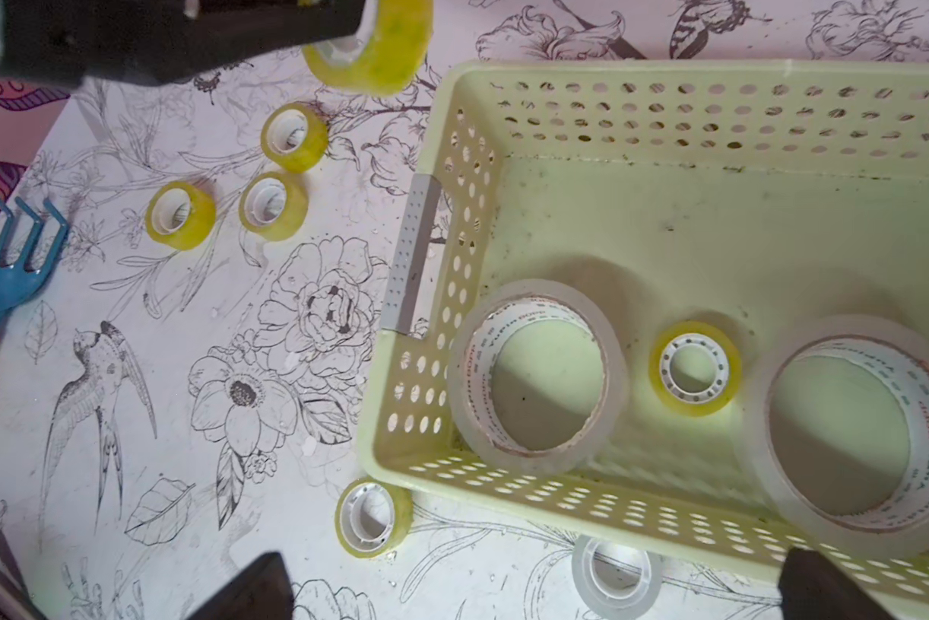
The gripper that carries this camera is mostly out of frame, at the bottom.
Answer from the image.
### Left or right of the gripper: the pale yellow-green storage box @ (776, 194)?
A) left B) right
B) right

### can u tell if the larger wide roll @ (924, 514) is left or right of gripper
A) right B) left
A) right

